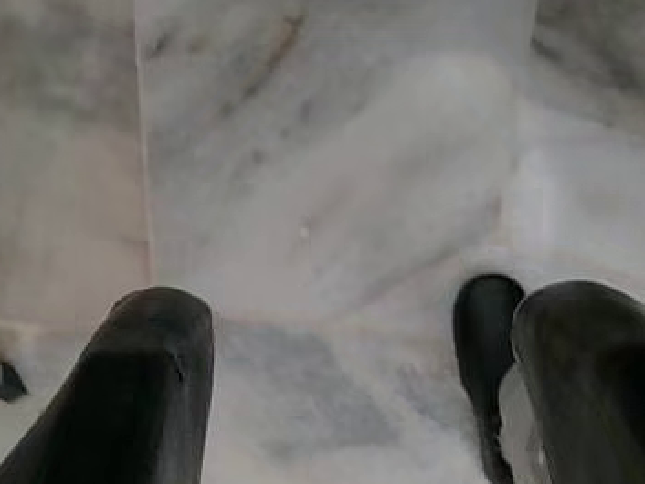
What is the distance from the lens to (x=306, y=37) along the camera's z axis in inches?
24.68

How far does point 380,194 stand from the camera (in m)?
0.627

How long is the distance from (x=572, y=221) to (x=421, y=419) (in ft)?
0.681

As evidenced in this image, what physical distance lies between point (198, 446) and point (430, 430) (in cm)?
57.0

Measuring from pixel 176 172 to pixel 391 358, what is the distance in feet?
0.800

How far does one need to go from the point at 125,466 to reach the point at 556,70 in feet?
1.988

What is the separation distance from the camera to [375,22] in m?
0.620

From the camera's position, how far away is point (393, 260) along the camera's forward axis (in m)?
0.629

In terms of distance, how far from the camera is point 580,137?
0.610 meters

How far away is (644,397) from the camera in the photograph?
0.232 feet

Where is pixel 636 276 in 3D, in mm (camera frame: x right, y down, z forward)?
(258, 29, 612)

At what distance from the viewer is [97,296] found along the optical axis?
655 millimetres

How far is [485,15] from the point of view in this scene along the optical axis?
0.611 metres

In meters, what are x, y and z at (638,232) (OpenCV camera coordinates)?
(0.258, -0.007, 0.610)

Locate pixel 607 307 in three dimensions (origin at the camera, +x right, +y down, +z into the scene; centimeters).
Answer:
(3.2, 0.8, 8.5)

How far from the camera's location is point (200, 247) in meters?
0.644

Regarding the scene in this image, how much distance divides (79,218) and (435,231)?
309 millimetres

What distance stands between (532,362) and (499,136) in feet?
1.777
